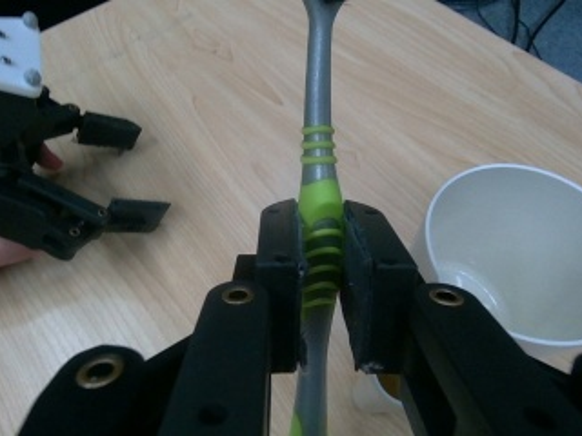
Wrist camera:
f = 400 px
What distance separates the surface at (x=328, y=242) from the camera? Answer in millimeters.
Around 98 mm.
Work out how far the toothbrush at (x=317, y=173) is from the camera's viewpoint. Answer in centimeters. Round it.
Around 10 cm.
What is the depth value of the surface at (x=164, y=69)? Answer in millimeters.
Around 350 mm.
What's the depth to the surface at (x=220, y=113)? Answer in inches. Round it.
Around 13 in.
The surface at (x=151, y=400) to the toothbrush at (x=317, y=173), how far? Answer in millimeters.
Around 63 mm.
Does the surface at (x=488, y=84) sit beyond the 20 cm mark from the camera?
Yep.
